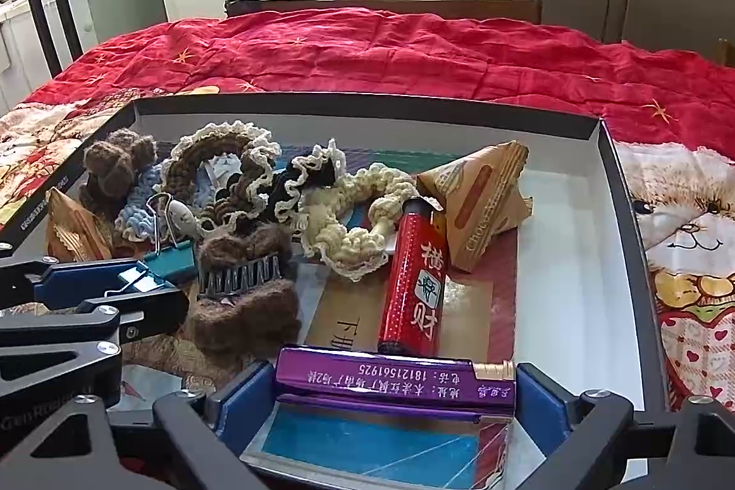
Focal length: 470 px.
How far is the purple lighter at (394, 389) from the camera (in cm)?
14.3
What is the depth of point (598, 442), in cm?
7.1
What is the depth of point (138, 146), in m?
0.23
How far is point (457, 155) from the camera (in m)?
0.27
